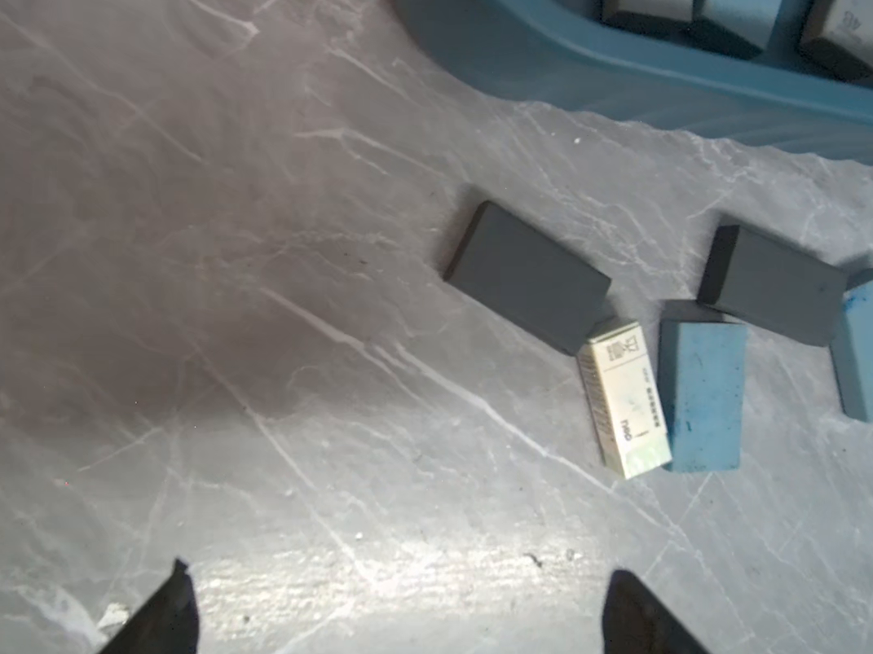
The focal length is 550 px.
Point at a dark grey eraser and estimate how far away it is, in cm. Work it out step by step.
Pixel: (767, 283)
Opposite edges: (708, 258), (839, 314)
Span in pixels = √((839 - 708)² + (314 - 258)²) = 142 px
True span ≈ 4.8 cm
Distance from the camera = focal length × true span / span in pixels = 550 × 4.8 / 142 = 18.6 cm
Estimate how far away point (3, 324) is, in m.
0.140
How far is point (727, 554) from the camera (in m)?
0.185
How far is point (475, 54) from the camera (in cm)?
12.7
